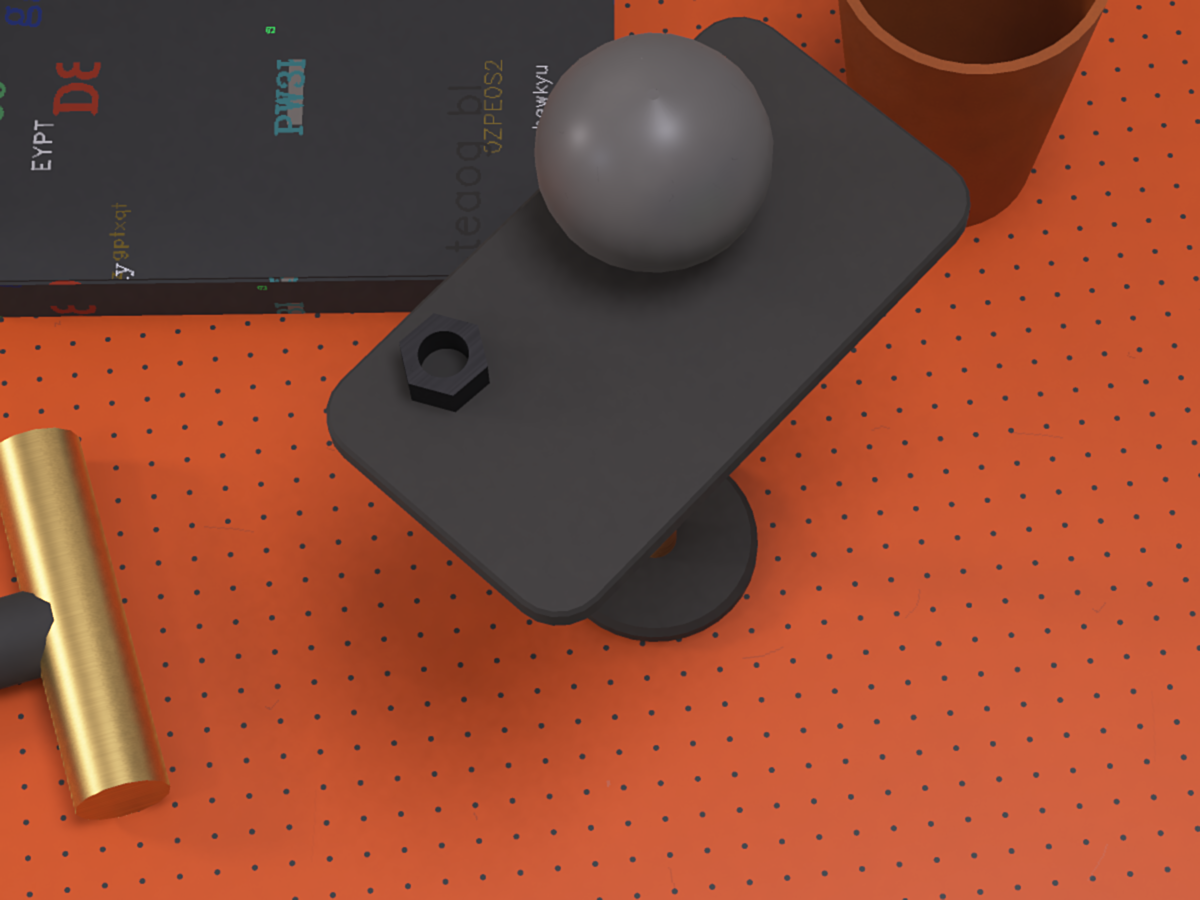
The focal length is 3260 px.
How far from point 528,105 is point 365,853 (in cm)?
22.9

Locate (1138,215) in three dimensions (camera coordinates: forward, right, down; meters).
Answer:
(0.979, 0.162, -0.070)

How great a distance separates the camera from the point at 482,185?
96.2 centimetres

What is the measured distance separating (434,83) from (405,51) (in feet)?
0.05

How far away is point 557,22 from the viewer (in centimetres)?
98.3

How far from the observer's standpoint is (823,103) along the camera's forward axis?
81.1cm

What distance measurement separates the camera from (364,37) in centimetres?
98.2

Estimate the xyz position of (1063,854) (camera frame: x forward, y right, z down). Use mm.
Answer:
(902, 128, 112)

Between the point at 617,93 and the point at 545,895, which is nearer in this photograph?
the point at 617,93

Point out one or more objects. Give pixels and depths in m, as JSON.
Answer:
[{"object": "nut", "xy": [438, 339], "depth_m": 0.782}]

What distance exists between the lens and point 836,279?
0.79 metres

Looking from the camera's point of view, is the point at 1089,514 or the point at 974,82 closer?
the point at 974,82

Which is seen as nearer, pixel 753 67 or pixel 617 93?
pixel 617 93

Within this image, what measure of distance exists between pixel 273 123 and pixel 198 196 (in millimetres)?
32

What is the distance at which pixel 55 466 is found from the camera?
0.93m

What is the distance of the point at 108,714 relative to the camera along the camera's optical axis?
896 millimetres

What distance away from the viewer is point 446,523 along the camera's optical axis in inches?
30.29

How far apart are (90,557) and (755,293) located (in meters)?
0.23
